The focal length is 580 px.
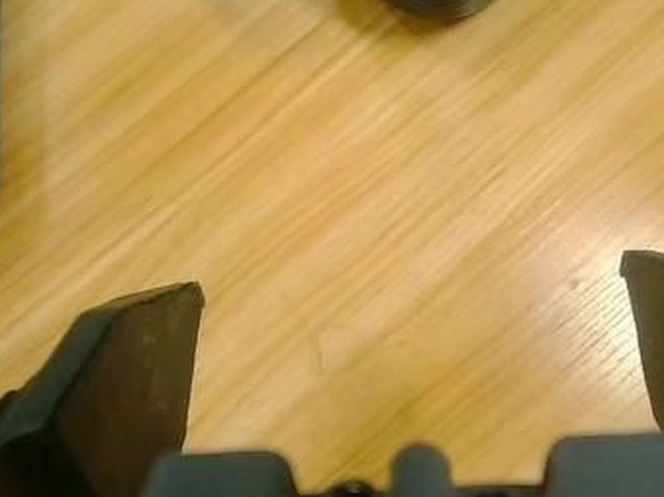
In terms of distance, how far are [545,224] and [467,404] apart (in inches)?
3.03

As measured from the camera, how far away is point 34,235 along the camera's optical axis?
24.6cm

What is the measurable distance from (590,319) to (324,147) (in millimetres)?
125

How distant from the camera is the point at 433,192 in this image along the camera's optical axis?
0.23 m

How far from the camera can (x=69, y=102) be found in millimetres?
259

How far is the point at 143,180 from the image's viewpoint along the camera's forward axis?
0.25 m

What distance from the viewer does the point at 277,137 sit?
24.5 centimetres

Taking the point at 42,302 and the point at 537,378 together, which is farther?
the point at 42,302

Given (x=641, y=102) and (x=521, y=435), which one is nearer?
(x=521, y=435)

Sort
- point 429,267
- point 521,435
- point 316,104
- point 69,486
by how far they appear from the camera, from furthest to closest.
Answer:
point 316,104 → point 429,267 → point 521,435 → point 69,486

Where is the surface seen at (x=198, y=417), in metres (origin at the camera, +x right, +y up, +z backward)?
(-0.050, -0.064, -0.220)

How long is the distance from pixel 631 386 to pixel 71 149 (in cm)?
23.8

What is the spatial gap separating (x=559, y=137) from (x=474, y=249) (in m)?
0.06

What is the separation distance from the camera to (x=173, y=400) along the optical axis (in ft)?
0.36

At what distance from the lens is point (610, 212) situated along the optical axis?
0.724ft

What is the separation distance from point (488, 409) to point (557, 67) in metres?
0.14

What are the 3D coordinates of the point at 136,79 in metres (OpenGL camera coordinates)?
(-0.077, 0.067, -0.258)

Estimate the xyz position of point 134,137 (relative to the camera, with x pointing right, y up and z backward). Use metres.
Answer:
(-0.077, 0.043, -0.252)

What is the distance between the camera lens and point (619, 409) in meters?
0.20

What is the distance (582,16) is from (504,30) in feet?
0.11

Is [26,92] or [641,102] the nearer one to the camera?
[641,102]

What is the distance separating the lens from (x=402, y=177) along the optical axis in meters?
0.23

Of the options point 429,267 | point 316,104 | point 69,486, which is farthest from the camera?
point 316,104
